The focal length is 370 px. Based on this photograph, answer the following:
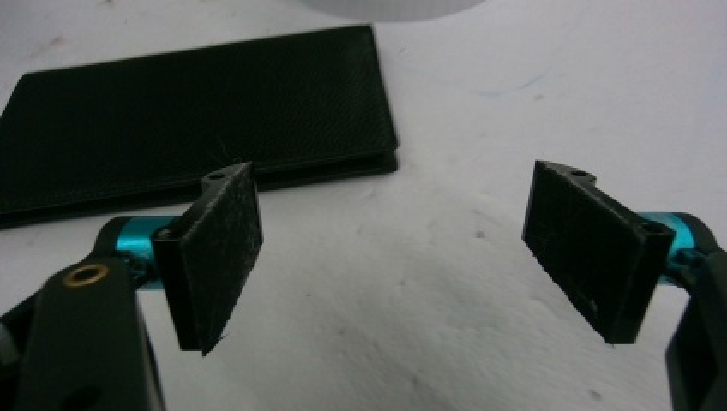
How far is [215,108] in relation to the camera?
171 mm

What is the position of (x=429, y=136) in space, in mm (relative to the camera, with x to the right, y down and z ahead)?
(31, -32, 175)

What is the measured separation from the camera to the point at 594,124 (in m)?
0.17

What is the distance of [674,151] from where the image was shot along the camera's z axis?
15.9 cm

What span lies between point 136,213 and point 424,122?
138 millimetres

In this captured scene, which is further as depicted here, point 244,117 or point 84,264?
point 244,117

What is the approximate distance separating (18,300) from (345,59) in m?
0.17

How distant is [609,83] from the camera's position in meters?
0.18

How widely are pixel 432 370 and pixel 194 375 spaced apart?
80 mm

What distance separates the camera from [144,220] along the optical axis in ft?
0.28

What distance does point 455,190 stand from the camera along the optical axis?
0.16 metres

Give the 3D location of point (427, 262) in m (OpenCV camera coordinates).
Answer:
(0.024, 0.022, 0.141)

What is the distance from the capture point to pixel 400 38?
8.60 inches

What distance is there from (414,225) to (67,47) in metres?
0.26

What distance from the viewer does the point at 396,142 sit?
152 mm

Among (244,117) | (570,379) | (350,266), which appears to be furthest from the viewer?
(244,117)

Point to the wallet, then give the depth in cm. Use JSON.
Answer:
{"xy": [189, 120], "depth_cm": 16.8}

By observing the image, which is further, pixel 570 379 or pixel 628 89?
pixel 628 89
